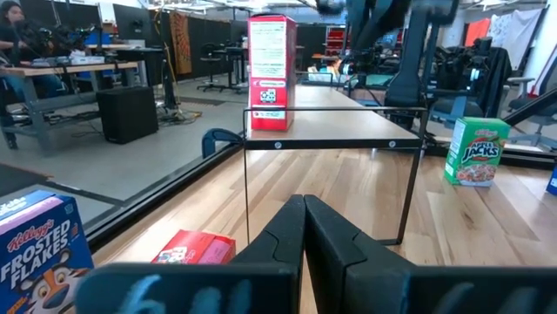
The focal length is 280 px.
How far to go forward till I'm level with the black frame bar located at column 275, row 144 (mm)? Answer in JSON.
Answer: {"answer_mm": 193}
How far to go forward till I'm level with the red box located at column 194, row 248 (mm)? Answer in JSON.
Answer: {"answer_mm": 49}
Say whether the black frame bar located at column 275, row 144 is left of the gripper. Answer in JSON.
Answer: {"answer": true}
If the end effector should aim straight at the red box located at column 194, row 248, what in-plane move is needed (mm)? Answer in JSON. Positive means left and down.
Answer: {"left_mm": 64, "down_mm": 56}
